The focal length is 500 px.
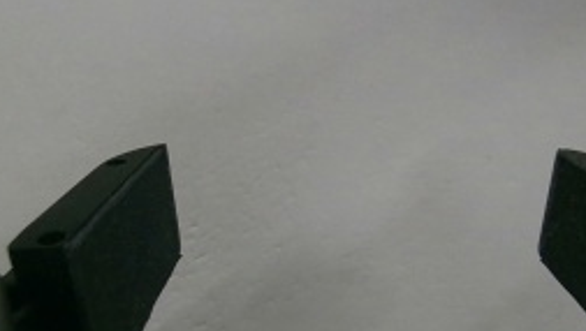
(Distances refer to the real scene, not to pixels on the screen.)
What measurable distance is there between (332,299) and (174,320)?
0.041 metres

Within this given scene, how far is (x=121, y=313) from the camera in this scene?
8.4 cm

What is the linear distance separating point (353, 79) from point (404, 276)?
0.068 m

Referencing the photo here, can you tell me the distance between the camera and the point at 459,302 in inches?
5.13

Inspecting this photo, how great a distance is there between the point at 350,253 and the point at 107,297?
0.241 ft

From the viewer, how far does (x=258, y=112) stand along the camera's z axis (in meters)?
0.161

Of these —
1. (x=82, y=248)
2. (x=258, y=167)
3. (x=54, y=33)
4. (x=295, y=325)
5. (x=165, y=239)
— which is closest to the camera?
(x=82, y=248)

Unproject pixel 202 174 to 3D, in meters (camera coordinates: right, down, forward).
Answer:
(-0.026, 0.003, 0.150)

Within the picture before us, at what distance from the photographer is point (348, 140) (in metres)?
0.156

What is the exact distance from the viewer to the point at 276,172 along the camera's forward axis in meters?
0.150

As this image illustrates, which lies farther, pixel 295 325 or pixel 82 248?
pixel 295 325

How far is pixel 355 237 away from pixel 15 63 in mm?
124

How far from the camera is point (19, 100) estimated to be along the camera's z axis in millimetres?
164

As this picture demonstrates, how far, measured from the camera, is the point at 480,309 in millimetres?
129

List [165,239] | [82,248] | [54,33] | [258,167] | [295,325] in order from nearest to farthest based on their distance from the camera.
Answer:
1. [82,248]
2. [165,239]
3. [295,325]
4. [258,167]
5. [54,33]

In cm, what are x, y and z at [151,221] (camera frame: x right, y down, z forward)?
(-2.6, 1.1, 9.6)

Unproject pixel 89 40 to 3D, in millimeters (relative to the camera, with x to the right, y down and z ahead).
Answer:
(-68, -42, 176)

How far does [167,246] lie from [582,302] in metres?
0.081

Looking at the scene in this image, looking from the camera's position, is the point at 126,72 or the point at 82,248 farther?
the point at 126,72

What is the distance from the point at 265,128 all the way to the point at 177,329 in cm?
6.5

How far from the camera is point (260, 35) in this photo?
17.7cm

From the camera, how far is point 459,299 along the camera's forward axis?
13.1 cm

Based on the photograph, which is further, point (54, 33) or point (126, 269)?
point (54, 33)
